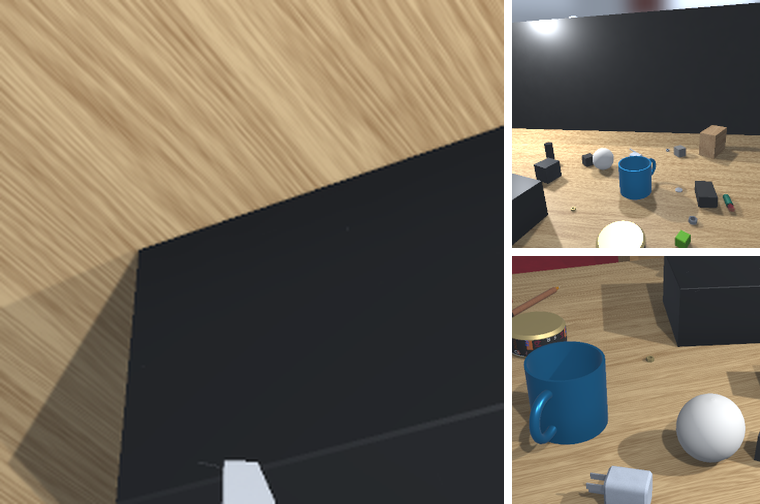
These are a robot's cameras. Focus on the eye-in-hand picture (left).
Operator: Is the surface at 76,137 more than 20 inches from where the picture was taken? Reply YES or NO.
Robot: NO
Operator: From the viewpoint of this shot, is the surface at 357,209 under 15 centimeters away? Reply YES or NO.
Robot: NO
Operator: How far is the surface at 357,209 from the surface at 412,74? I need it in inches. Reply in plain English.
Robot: As the crow flies, the surface at 357,209 to the surface at 412,74 is 1.4 inches.
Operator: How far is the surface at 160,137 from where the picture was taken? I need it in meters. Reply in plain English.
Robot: Along the camera's viewing axis, the surface at 160,137 is 0.254 meters out.
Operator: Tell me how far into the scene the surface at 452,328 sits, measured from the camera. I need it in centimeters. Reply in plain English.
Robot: Looking through the camera, the surface at 452,328 is about 21.2 centimeters away.
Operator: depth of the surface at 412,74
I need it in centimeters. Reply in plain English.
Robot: In camera coordinates, the surface at 412,74 has a depth of 24.4 centimeters.
